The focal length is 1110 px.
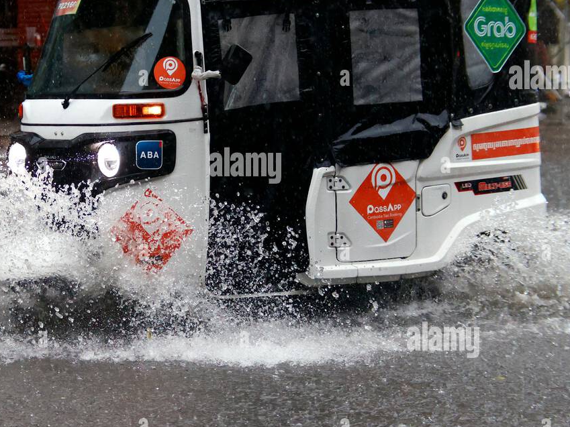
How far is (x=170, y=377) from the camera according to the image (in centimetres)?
560

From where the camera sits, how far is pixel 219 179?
640 cm

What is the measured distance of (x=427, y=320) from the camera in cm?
691

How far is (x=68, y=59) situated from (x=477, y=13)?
263 centimetres

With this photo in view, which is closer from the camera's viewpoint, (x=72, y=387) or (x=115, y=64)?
(x=72, y=387)

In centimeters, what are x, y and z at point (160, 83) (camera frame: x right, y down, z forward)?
(-71, -74, 629)

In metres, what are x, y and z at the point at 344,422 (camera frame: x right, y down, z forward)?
(0.27, 0.94, 5.02)

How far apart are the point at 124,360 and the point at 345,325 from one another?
4.93 feet

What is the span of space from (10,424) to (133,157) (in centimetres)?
183

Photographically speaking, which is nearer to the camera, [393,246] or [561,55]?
[393,246]

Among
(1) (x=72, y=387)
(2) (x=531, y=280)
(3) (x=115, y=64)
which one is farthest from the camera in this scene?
(2) (x=531, y=280)

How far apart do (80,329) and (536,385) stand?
2.54m

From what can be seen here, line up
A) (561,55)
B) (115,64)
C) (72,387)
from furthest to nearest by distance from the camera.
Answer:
(561,55)
(115,64)
(72,387)

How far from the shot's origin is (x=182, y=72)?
6300 mm

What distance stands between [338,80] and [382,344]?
1576 mm

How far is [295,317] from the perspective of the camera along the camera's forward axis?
6818 millimetres

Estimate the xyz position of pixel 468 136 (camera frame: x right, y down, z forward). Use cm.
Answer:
(116, -49, 706)

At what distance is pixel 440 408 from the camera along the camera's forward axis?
17.3ft

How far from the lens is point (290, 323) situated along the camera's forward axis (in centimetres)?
669

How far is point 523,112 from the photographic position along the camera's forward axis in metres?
7.46

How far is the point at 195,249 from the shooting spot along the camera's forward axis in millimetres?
6325

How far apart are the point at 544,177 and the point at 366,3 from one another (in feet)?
22.0

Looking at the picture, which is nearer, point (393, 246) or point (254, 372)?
point (254, 372)
